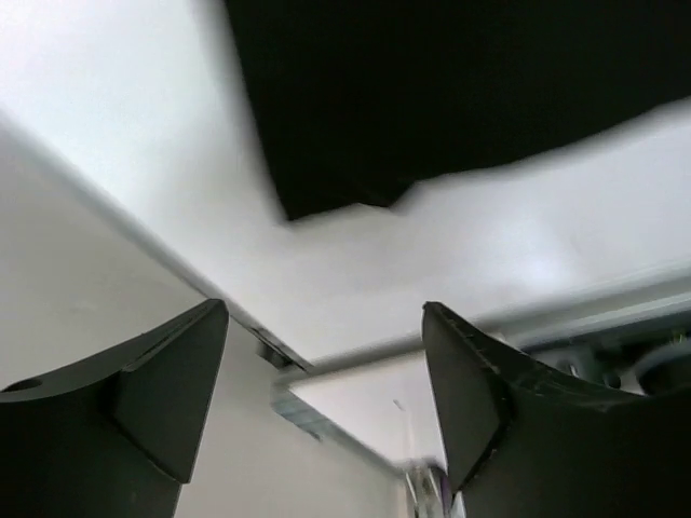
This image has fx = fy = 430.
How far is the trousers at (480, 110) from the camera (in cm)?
18.2
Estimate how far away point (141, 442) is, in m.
0.09
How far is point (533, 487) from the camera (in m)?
0.07
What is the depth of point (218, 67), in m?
0.17
